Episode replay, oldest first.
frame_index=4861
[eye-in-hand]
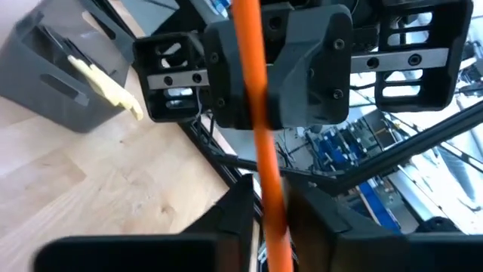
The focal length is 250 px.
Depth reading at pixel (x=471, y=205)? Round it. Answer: 3.73 m.
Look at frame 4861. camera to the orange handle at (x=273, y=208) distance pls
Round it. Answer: 0.09 m.
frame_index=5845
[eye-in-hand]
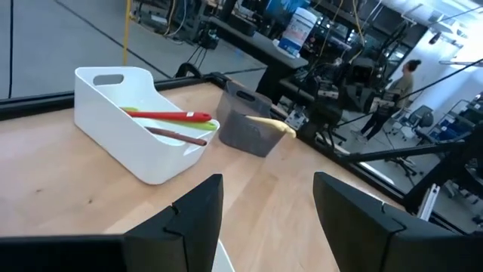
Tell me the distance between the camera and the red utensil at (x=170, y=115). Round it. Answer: 0.37 m.
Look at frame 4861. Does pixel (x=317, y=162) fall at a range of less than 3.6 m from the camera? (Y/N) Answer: N.
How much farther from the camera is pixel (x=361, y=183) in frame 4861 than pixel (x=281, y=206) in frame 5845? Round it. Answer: 0.13 m.
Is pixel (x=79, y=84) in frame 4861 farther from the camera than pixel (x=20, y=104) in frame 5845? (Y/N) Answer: N.
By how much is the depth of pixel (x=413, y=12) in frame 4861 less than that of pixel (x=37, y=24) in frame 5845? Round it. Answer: 2.27 m.
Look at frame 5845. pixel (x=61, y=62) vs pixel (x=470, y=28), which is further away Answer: Pixel (x=470, y=28).
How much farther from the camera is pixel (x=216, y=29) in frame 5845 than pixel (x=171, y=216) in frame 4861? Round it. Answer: 0.73 m.
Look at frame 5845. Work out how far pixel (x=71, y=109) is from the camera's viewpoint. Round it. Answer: 0.38 m.
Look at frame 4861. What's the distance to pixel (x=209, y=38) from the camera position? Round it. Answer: 0.14 m.
